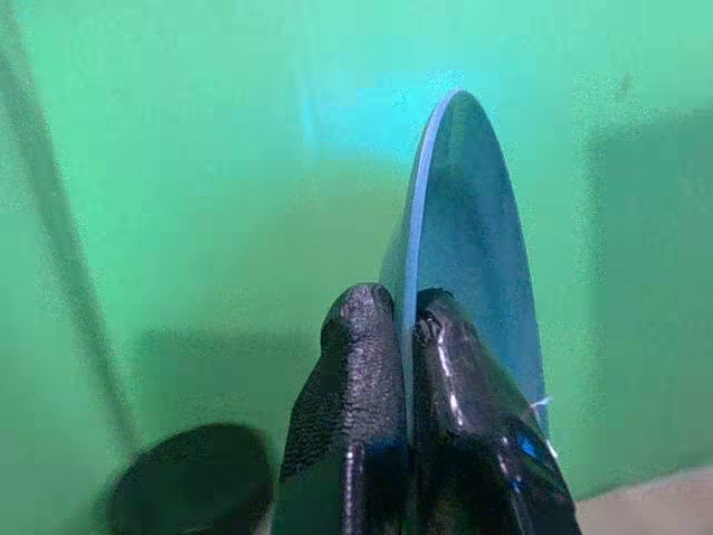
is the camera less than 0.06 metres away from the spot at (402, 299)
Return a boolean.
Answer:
False
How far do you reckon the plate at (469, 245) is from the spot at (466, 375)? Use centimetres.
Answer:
15 centimetres
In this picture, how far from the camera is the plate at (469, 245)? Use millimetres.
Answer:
207 millimetres
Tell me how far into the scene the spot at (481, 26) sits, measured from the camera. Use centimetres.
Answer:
32 centimetres
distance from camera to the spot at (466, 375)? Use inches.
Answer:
3 inches
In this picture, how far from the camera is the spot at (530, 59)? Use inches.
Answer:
13 inches
